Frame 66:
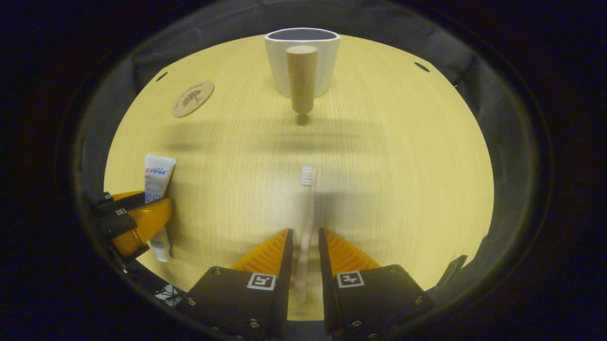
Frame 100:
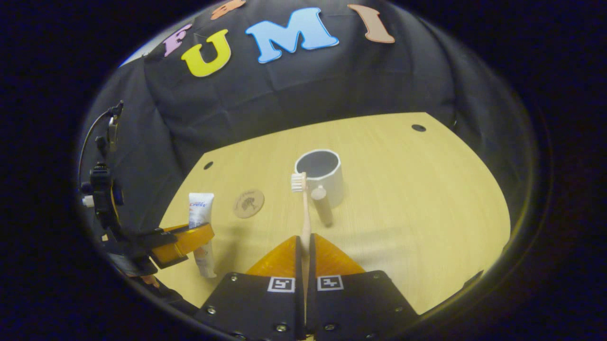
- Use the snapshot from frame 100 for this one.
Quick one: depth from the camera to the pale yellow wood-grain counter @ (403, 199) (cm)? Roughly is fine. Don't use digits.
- thirty centimetres
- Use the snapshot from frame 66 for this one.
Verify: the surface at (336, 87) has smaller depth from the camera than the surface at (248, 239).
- no
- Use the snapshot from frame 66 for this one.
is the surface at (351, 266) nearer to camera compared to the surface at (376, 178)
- yes
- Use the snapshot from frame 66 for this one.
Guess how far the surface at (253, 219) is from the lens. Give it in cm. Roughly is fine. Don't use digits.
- sixteen centimetres
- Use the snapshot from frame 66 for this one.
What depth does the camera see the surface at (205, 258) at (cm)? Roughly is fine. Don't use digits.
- fifteen centimetres
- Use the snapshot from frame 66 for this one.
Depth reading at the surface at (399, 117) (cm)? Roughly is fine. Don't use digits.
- seventeen centimetres
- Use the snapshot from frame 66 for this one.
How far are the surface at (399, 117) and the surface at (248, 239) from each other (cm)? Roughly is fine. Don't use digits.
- twenty-seven centimetres
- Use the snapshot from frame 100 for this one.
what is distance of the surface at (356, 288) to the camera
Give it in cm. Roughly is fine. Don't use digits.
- six centimetres
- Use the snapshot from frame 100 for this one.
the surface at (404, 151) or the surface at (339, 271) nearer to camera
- the surface at (339, 271)
